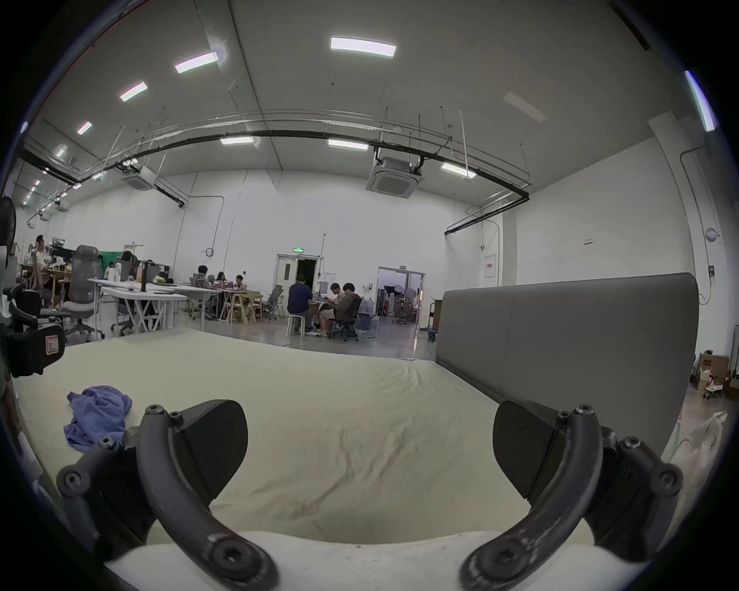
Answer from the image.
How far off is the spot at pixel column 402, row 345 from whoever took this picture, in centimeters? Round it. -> I'd estimate 479 centimeters.
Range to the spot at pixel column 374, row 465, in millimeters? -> It's 403 millimeters away.
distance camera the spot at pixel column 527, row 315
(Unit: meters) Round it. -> Looks like 0.71 meters.
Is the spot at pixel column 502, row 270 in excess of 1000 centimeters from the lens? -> no
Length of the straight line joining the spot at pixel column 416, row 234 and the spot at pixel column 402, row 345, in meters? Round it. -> Roughly 4.42 meters in a straight line.
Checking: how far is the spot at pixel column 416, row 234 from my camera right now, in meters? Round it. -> Estimated at 7.55 meters.
